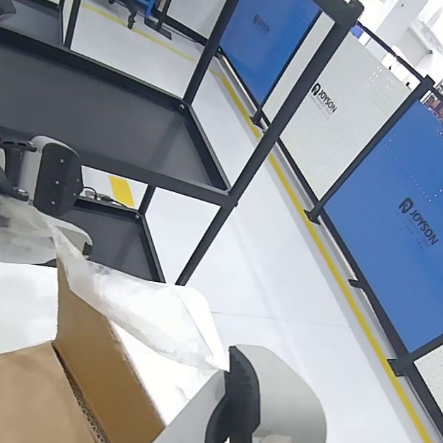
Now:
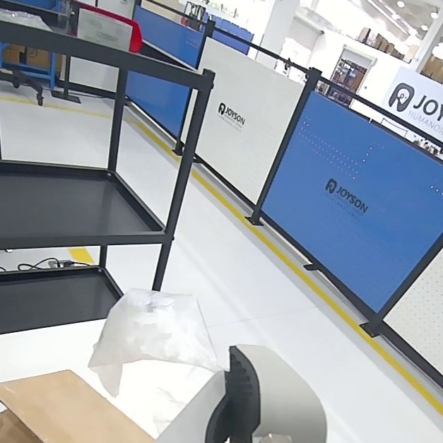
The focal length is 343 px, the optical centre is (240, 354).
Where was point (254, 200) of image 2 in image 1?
[318, 195]
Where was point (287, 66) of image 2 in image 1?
[398, 63]
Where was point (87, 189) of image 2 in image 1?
[153, 114]
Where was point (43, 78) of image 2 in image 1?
[141, 3]
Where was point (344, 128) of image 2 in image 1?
[436, 151]
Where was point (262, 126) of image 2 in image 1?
[352, 120]
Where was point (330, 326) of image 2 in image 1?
[356, 350]
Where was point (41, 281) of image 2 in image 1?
[68, 209]
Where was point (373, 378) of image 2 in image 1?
[384, 419]
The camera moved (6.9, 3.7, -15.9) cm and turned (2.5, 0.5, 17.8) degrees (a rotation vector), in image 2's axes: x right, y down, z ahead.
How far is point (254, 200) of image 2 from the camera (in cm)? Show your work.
Match in image 1: (318, 195)
Lens distortion: too large to triangulate
Depth by eye: about 291.9 cm
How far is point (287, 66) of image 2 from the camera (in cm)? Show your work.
Match in image 1: (398, 63)
Lens distortion: too large to triangulate
Depth by eye: about 237.3 cm
